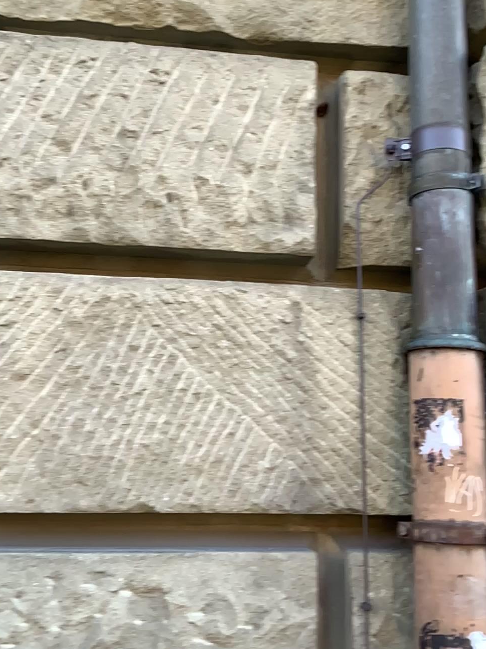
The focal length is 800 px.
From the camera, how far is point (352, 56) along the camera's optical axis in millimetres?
1811

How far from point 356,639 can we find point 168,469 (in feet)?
1.54

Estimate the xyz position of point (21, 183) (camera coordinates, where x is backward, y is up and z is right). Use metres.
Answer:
(-1.55, 0.27, -0.43)

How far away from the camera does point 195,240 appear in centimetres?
158

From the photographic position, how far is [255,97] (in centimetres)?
165

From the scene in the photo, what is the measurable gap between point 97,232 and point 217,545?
64 centimetres

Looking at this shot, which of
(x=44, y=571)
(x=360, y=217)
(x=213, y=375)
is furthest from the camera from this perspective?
(x=360, y=217)

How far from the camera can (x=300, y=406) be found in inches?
61.2

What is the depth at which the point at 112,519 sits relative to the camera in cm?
155

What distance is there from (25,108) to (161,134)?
272 millimetres

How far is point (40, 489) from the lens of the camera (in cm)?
147

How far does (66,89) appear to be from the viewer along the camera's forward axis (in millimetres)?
1595

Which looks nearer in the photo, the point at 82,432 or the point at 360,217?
the point at 82,432

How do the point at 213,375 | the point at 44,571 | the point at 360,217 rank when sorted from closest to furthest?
the point at 44,571 < the point at 213,375 < the point at 360,217

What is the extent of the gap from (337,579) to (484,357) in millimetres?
510

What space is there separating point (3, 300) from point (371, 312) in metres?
0.72

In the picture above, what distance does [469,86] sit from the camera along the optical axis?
160cm

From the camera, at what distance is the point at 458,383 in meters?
1.49

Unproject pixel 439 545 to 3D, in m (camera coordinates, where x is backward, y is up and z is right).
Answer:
(-1.41, -0.38, 0.34)

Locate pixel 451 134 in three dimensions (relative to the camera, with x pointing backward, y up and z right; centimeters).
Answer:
(-156, 38, 42)

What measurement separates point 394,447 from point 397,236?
1.42ft
